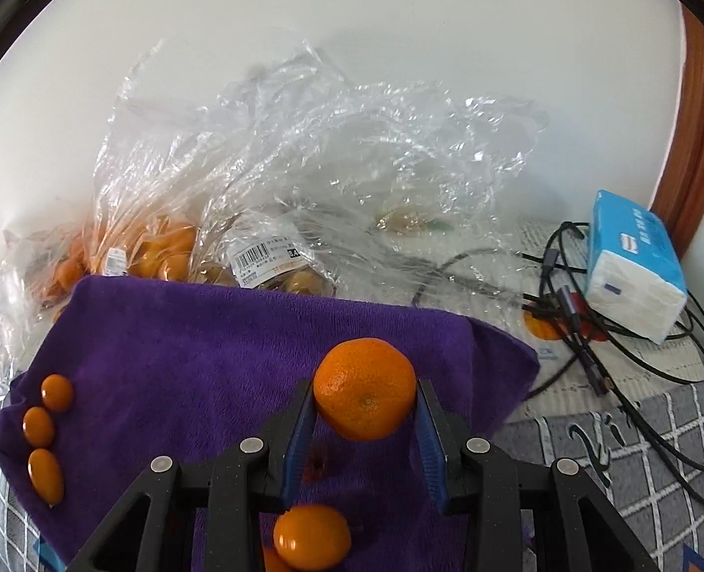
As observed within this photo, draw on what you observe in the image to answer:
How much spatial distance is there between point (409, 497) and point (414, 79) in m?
0.298

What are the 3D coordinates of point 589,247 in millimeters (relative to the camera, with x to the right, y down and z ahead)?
(217, -41, 218)

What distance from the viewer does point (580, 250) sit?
240 millimetres

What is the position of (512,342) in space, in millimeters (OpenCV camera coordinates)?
(86, 29, 147)

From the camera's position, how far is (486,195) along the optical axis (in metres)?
0.207

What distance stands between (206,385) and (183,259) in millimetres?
128

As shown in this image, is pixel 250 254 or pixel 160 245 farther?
pixel 160 245

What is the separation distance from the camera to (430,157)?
0.621ft

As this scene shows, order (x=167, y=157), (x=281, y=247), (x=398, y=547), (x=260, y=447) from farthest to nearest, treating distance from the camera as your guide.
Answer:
(x=167, y=157), (x=281, y=247), (x=398, y=547), (x=260, y=447)

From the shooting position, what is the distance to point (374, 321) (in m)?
0.158

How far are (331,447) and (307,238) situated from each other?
0.131 m

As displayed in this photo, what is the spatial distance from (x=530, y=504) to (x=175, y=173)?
0.333 metres

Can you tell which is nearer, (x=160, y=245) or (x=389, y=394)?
(x=389, y=394)

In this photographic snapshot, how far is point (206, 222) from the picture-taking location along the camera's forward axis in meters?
0.243

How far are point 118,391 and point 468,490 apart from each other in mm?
227

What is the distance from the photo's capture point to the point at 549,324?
0.617 ft

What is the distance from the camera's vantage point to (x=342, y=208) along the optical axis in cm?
21.9

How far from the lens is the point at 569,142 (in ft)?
0.756

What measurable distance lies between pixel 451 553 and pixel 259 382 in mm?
136

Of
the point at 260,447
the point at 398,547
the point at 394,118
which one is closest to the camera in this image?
the point at 260,447

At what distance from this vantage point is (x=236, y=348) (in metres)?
0.185

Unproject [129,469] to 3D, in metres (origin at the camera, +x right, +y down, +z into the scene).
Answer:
(-0.140, 0.108, 0.125)

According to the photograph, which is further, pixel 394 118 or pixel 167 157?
pixel 167 157
